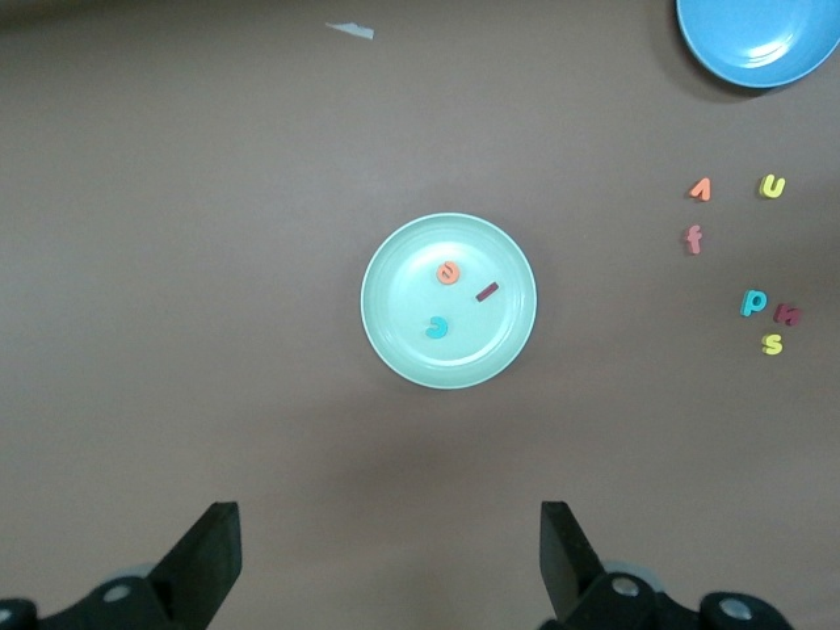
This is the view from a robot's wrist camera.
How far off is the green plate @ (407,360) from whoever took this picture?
59 centimetres
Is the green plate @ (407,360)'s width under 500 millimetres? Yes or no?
Yes
